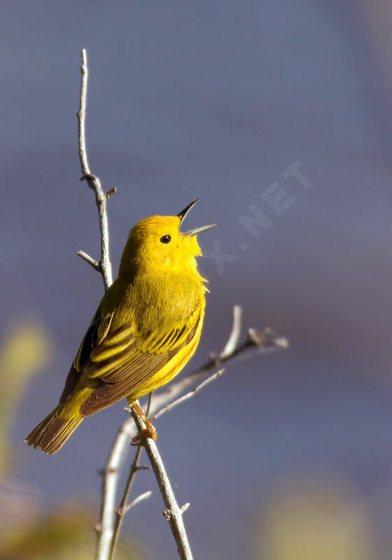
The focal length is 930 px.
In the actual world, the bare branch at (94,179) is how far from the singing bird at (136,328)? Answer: 6.2 centimetres.
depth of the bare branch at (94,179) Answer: 36.5 centimetres.
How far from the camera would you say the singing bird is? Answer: 37.6 centimetres.
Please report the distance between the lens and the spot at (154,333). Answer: 38.4 centimetres.
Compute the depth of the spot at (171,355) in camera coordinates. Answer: 38.9 centimetres.
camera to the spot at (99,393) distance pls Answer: 35.9 centimetres.
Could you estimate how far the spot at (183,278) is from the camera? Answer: 40.6 centimetres.
